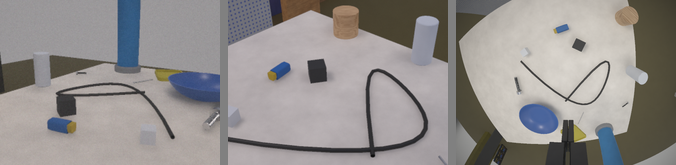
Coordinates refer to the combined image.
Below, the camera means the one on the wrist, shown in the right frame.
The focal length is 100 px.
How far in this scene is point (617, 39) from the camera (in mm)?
283

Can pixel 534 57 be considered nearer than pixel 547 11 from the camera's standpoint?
No

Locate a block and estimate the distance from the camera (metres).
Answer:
(579, 45), 0.274 metres

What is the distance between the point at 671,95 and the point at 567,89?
236.9 cm

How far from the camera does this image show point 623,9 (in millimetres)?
198

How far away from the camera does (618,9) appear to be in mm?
242

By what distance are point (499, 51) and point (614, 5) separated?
433 millimetres

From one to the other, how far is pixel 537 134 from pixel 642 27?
159.5 cm

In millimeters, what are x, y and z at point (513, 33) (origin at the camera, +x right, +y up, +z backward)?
(-180, 169, -293)

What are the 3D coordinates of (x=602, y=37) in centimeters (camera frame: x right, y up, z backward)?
(11.5, 14.2, -28.7)

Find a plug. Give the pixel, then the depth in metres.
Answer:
[561, 28], 0.269 metres

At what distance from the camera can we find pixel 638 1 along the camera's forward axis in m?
0.80

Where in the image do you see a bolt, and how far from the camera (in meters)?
(519,89), 0.358 meters

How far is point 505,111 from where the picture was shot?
427 mm

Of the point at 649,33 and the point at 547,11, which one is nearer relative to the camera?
the point at 547,11

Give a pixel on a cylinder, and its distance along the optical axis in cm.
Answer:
(637, 74), 25.0 cm

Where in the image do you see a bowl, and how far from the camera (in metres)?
[538,119], 0.423 metres

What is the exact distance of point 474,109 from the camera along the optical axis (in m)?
1.69

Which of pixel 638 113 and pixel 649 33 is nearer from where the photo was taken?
pixel 649 33

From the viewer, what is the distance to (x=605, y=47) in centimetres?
29.7

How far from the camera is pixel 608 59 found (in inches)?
12.31

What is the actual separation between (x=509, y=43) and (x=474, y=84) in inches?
12.80
